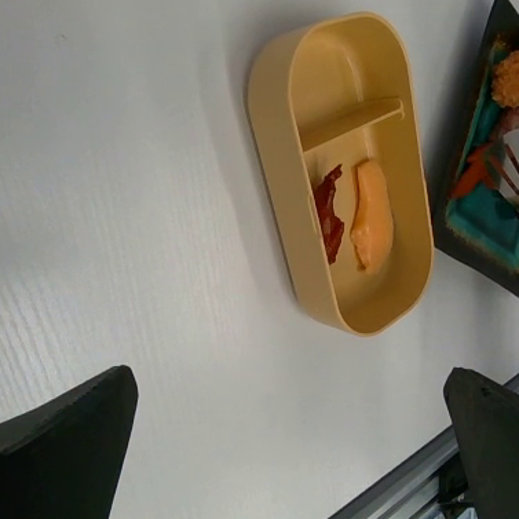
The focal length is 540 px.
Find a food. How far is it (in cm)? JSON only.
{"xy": [373, 222], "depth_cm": 37.5}
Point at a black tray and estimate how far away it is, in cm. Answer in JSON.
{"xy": [481, 230], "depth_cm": 47.6}
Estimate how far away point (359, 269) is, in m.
0.388
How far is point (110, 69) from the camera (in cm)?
24.9
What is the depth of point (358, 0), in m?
0.343
